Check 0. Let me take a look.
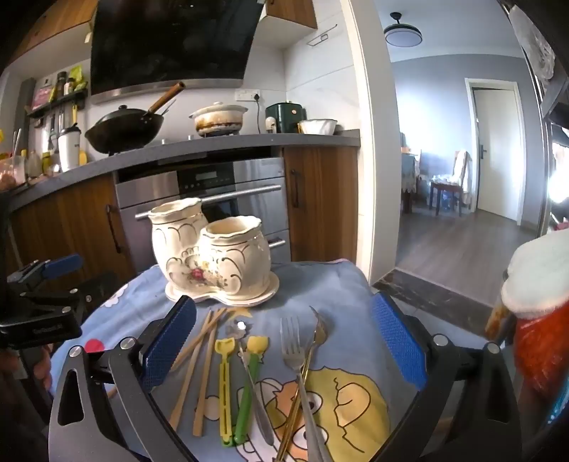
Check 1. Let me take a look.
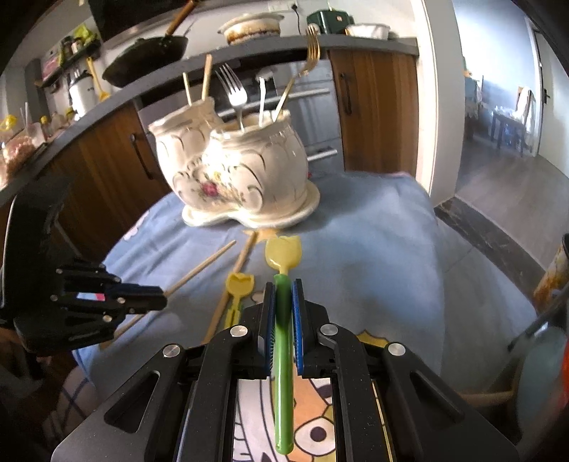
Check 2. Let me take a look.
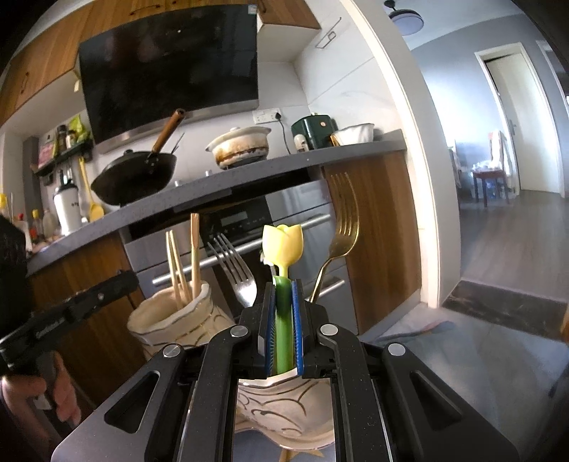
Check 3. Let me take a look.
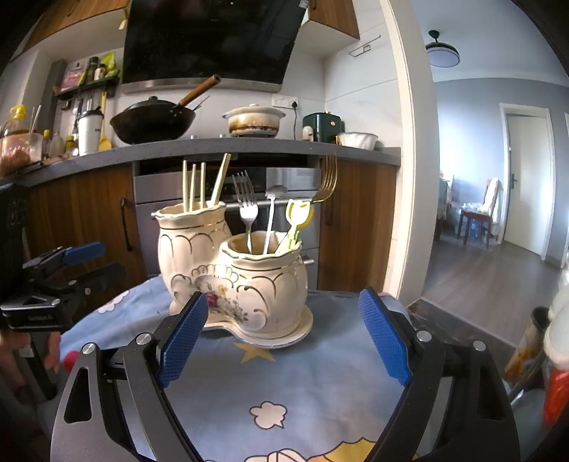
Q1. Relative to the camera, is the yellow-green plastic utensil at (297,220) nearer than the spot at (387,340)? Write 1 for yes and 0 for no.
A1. 0

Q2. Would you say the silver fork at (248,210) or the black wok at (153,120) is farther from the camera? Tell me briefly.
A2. The black wok, it's more distant.

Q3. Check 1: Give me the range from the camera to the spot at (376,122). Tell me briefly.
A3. It's roughly 27.6 inches from the lens.

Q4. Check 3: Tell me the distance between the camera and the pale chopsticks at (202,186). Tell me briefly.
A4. Around 10.5 inches.

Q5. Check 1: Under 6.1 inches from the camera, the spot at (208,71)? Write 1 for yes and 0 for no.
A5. 0

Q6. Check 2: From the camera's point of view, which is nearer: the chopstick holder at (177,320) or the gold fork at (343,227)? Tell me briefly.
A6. Going with the chopstick holder.

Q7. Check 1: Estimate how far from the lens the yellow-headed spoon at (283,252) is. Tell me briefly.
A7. The depth is 5.7 inches.

